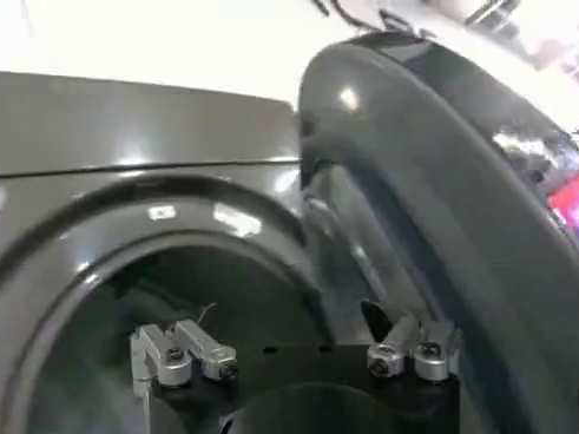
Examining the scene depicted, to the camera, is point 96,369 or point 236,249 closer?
point 96,369

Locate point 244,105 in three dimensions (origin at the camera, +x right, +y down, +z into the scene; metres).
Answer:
(-0.076, -0.187, 0.651)

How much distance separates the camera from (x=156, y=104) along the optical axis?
0.54 m

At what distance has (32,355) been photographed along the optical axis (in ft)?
1.12

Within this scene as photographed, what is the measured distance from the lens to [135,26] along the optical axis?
1.63m

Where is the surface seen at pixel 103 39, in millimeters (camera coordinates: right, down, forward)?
(-731, -696, 1485)

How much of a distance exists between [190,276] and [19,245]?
7.25 inches

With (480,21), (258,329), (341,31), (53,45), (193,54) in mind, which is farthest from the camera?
(480,21)

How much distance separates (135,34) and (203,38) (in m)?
0.38

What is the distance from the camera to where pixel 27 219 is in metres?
0.38

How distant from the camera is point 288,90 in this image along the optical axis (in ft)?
7.07

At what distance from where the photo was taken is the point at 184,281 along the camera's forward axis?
47.0 centimetres

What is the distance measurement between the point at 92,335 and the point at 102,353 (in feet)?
0.07

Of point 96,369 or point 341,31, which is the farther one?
point 341,31

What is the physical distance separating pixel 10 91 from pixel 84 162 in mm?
111

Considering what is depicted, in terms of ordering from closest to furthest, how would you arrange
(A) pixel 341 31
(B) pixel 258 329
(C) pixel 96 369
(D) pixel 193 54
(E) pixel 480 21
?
(C) pixel 96 369 → (B) pixel 258 329 → (D) pixel 193 54 → (A) pixel 341 31 → (E) pixel 480 21

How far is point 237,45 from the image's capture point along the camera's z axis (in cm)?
204.3

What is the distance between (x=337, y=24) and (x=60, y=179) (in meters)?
2.96

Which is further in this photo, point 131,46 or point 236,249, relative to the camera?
point 131,46

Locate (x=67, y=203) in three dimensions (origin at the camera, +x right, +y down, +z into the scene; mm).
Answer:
(-242, -15, 412)

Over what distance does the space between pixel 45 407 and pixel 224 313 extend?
8.47 inches

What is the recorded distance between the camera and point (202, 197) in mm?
521

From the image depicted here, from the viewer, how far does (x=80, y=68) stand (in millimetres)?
1363
